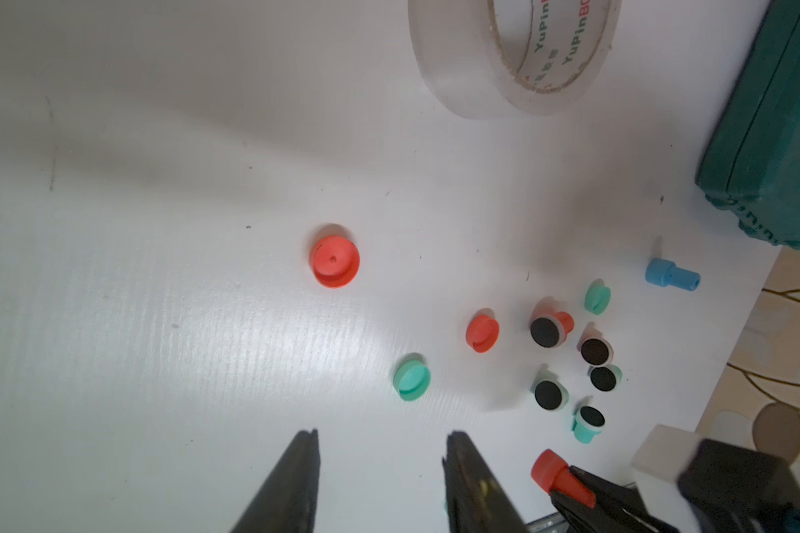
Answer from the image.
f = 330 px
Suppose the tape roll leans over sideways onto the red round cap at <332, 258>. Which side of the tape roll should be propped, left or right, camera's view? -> left
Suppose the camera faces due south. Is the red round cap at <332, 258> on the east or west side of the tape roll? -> east
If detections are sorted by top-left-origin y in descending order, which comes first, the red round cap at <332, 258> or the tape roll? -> the red round cap
